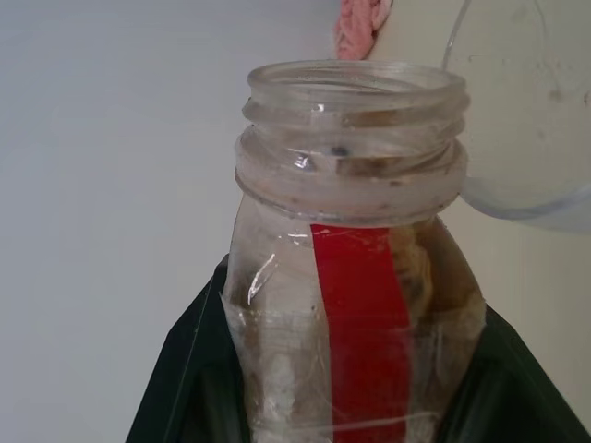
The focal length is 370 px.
Does the spot at pixel column 501, row 373 lie beyond 4 in of the camera?
Answer:
Nope
Checking: how far is the spot at pixel column 501, row 373 from the spot at pixel column 172, row 370 in inches? Answer in a sentence.
Answer:
The straight-line distance between the spot at pixel column 501, row 373 and the spot at pixel column 172, row 370 is 2.2 in.
Find the depth of the spot at pixel column 172, row 370. In inches, please. Answer in a sentence.
Answer:
The spot at pixel column 172, row 370 sits 2.4 in from the camera.
Distance between the spot at pixel column 509, row 329 and the spot at pixel column 525, row 375 please
In inches, please. Answer in a sentence.
Answer:
The Euclidean distance from the spot at pixel column 509, row 329 to the spot at pixel column 525, row 375 measures 0.4 in.
Distance of the spot at pixel column 509, row 329 from the lens in inches? Answer in a sentence.
Answer:
Seen from the camera, the spot at pixel column 509, row 329 lies at a depth of 2.8 in.
